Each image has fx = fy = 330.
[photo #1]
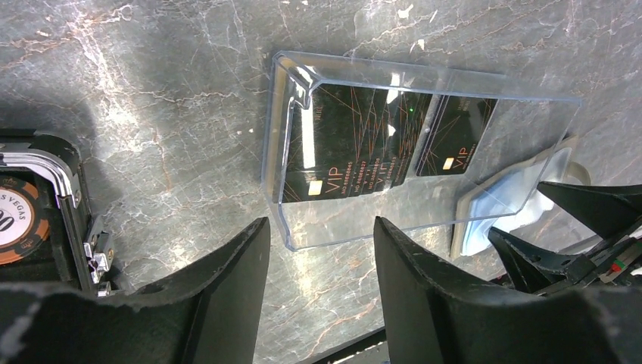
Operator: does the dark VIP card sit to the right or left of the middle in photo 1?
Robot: Right.
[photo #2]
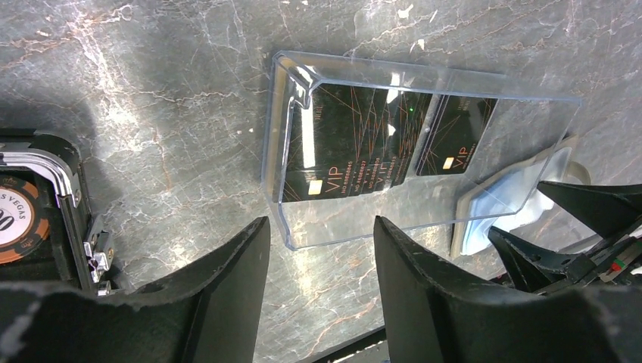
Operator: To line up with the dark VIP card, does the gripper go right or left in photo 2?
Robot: Right.
